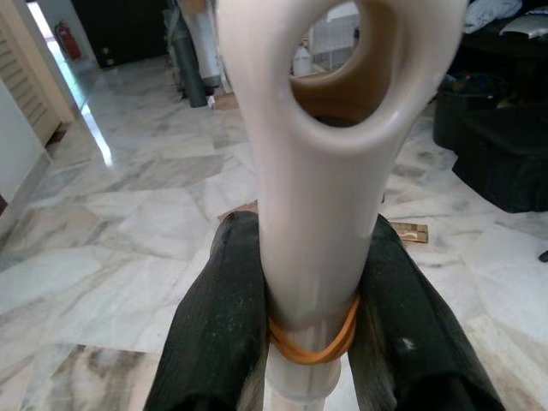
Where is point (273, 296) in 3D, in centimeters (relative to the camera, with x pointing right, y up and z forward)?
(-0.1, -1.8, 6.8)

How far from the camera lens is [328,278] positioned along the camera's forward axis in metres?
0.06

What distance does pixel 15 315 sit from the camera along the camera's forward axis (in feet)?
3.80

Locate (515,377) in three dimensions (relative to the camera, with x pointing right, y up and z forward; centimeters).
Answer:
(55.9, -40.6, 81.8)

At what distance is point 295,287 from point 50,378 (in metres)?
1.19

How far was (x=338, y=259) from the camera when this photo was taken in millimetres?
60

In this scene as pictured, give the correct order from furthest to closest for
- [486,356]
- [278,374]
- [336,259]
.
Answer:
1. [486,356]
2. [278,374]
3. [336,259]

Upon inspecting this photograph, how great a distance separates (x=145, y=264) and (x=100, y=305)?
199 millimetres

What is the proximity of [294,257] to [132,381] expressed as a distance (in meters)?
1.05

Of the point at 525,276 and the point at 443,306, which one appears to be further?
the point at 525,276

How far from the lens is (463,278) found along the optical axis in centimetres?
103.9

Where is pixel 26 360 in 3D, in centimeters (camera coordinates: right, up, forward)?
(-73.1, -45.4, 101.5)

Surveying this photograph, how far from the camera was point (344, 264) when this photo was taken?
62mm

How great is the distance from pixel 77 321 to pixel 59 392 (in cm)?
22.7

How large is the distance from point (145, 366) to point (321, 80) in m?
1.07

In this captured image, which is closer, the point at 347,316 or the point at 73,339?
the point at 347,316

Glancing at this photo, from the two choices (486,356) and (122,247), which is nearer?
(486,356)

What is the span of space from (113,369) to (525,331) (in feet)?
3.59

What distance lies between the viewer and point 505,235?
45.62 inches

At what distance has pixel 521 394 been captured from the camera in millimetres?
791

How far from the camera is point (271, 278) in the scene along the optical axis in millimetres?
66

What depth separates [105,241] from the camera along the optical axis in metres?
1.41

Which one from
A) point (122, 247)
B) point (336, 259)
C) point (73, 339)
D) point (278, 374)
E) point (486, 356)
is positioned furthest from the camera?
point (122, 247)
